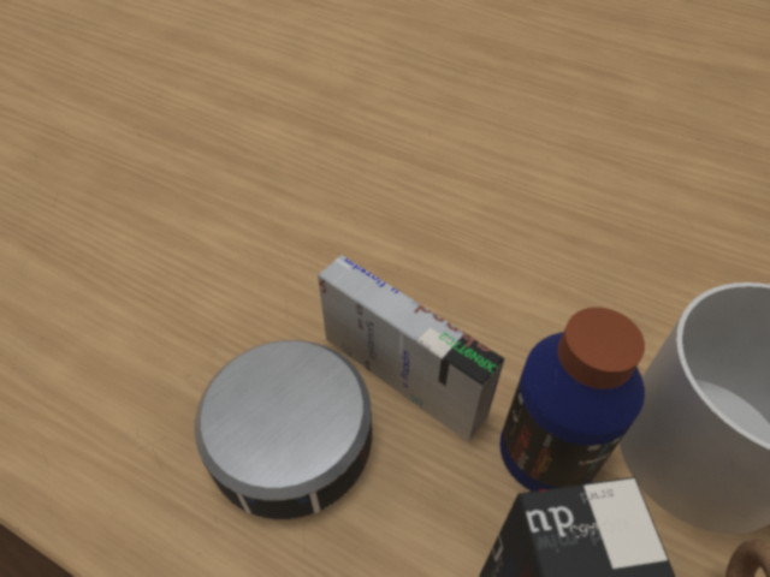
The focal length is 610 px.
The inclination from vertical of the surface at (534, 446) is 0 deg.
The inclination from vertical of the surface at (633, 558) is 90 deg.
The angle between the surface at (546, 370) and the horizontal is 59 deg.
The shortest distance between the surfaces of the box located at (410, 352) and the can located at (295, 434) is 15 millimetres.
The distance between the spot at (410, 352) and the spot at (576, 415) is 86 millimetres.
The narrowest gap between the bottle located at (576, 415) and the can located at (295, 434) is 66 millimetres.
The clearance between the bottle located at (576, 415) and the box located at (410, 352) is 9 millimetres.
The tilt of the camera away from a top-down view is 39 deg.
